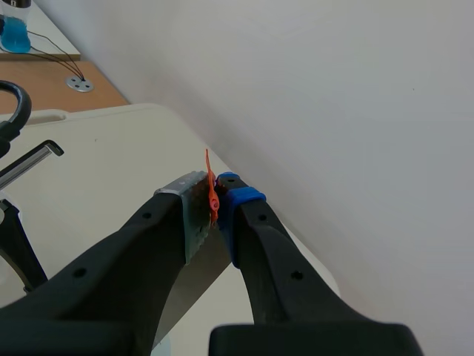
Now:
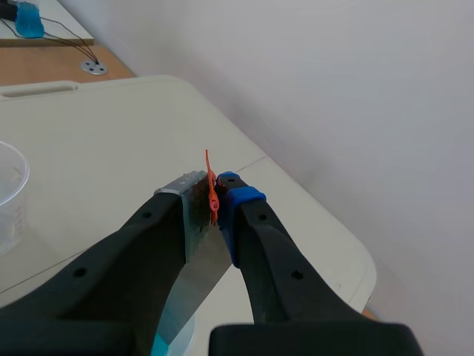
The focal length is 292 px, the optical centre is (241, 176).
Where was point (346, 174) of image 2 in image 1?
[319, 203]
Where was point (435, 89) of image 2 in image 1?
[397, 133]
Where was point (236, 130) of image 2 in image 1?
[217, 159]
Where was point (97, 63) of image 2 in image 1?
[83, 80]
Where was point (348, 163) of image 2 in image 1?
[320, 193]
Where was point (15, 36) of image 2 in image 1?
[1, 50]
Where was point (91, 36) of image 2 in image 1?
[78, 52]
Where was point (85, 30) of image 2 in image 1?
[72, 45]
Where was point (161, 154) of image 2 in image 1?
[145, 185]
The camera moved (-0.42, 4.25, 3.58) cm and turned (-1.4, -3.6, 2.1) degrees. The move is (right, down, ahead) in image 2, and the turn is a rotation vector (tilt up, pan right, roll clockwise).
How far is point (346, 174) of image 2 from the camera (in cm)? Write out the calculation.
Same point in image 1: (319, 203)
Lens distortion: small
Without the rotation = (319, 203) rotated by (1.4, 3.6, -2.1) degrees = (340, 193)
Disparity in y = 193 - 174 = 19 px
Pixels from centre = 193 - 176 = 17 px
Depth = (focal length * move down - pixels from centre * move ahead) / disparity = (292 * 4.25 - 17 * 3.58) / 19 = (1241 - 60.86) / 19 = 1180.14 / 19 = 62.1 cm
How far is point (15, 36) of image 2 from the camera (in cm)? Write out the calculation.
Same point in image 1: (1, 50)
Lens distortion: too large to triangulate
Estimated depth: about 80.4 cm
